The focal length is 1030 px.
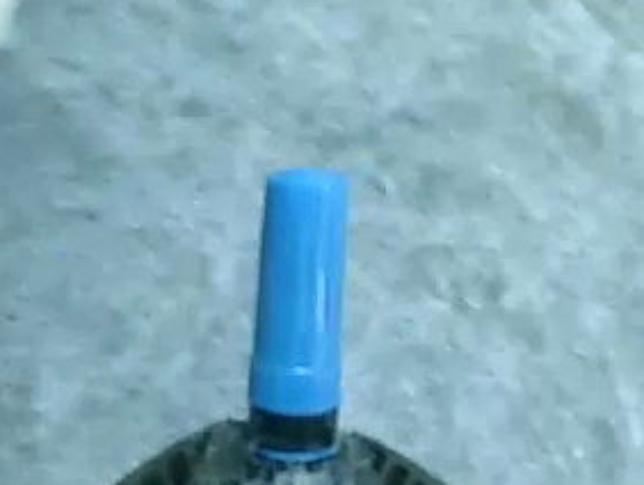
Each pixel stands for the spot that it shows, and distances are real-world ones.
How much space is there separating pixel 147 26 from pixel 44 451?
7.0 centimetres

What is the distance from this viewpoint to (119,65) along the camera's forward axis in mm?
168

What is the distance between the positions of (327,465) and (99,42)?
0.085m

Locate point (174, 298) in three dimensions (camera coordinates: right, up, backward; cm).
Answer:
(-2.4, -0.9, -16.7)

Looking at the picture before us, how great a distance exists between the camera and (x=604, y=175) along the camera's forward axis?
0.168 meters

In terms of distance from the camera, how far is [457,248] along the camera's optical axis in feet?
0.550

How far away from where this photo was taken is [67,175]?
16.7 centimetres

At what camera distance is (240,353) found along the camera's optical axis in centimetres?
16.7

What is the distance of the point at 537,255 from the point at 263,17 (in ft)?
0.194

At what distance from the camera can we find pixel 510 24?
0.168 meters

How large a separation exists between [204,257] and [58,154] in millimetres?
29

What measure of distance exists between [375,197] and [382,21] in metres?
0.029

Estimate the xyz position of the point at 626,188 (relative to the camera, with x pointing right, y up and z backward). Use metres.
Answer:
(0.050, 0.009, -0.168)

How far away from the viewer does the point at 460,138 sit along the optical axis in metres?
0.168

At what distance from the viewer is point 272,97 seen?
16.8 centimetres

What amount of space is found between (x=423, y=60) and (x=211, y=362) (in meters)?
0.060

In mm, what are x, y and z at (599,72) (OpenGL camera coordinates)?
(46, 28, -168)

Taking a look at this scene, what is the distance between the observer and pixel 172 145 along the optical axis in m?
0.167
